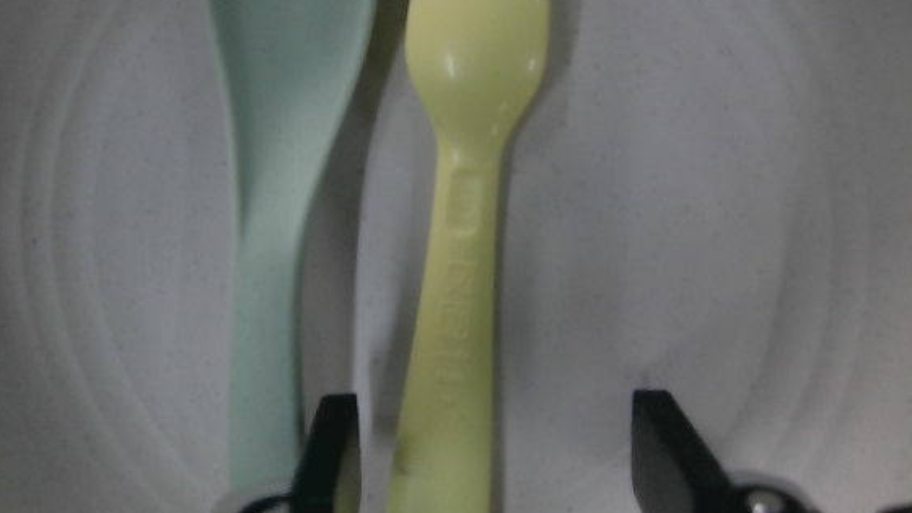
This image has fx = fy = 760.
In this picture, the plate @ column 730, row 215 is left of the gripper or right?
right
If I want the jaws centered on the fork @ column 479, row 7 vertically in the wrist view, how far up or down do I go? No need to be exact.
up 9 cm
